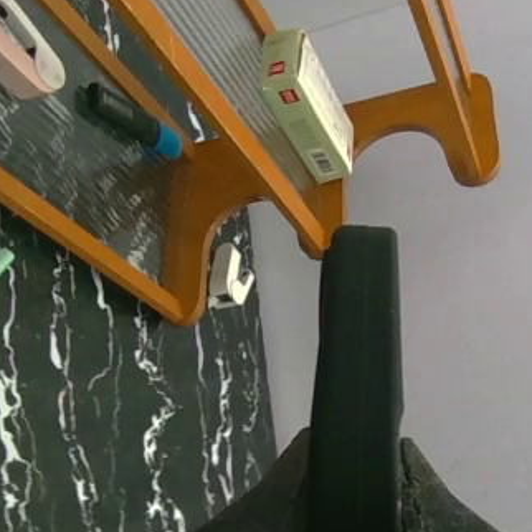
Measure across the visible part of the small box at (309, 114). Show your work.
Real span ~ 12.1 cm
Edge pixels: (269, 36), (341, 176)
Span in the image = sqrt((341 - 269)**2 + (176 - 36)**2) = 157 px
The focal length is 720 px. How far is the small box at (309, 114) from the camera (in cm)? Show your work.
Depth = focal length * real span / span in the image = 720 * 12.1 / 157 = 55.5 cm
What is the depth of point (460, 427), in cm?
80.2
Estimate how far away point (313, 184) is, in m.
0.604
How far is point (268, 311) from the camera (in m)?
0.858
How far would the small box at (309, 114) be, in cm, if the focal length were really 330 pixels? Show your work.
Depth = focal length * real span / span in the image = 330 * 12.1 / 157 = 25.4 cm
